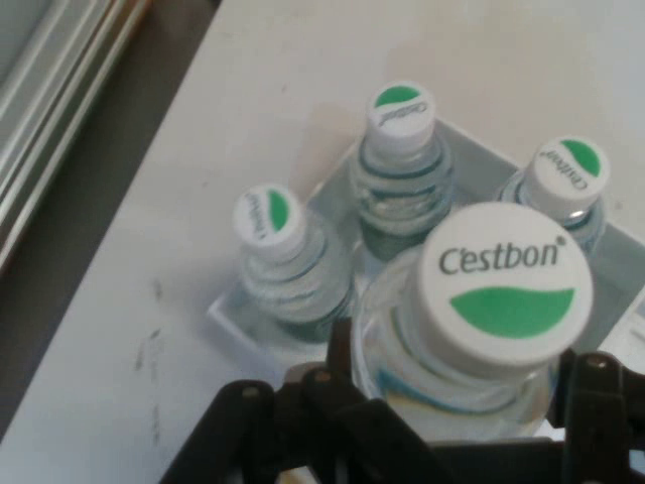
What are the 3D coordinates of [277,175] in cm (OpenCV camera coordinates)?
(-3.7, -5.3, 49.6)

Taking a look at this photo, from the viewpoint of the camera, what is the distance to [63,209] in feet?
1.769

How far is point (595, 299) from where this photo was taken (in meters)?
0.427

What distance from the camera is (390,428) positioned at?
0.105 m

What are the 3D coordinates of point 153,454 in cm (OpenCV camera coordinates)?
(-12.0, 15.1, 43.5)

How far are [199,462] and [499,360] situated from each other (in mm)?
57

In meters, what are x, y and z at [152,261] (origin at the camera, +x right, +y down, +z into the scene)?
(-0.135, 0.016, 0.485)

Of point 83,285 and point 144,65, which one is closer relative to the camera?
point 83,285

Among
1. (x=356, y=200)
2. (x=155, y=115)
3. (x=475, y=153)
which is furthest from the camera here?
(x=155, y=115)

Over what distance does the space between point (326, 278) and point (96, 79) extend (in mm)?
374

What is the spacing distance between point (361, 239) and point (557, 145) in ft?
0.657

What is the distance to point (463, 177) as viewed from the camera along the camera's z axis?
1.481ft

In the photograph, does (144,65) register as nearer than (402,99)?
No

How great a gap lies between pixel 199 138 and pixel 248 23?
4.76 inches

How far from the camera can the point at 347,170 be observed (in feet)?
1.371

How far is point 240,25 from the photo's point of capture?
553 mm

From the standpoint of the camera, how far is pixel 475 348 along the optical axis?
0.370 feet

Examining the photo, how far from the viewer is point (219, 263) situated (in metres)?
0.477

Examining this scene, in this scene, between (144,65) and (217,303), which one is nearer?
(217,303)

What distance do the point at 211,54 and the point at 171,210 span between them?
15.1cm

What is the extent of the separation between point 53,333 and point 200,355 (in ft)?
0.401

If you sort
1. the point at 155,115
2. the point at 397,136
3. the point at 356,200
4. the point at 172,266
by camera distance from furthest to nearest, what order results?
1. the point at 155,115
2. the point at 172,266
3. the point at 356,200
4. the point at 397,136

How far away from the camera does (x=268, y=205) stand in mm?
280
